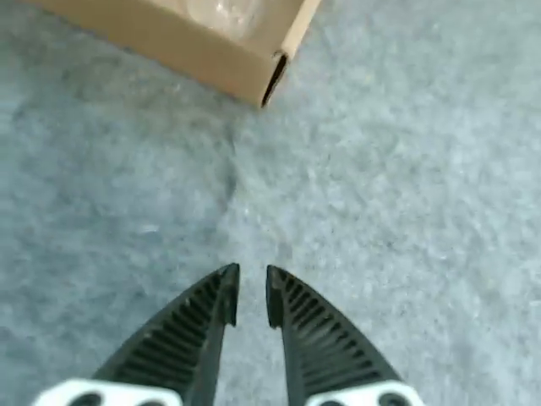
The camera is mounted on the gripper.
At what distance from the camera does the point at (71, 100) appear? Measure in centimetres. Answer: 15.5
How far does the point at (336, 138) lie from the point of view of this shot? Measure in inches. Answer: 7.2
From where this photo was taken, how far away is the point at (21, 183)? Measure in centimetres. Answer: 14.1
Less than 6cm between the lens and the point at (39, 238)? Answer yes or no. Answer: no
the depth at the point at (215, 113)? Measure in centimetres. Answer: 17.0
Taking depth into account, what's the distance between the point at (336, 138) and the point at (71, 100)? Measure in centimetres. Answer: 11.5
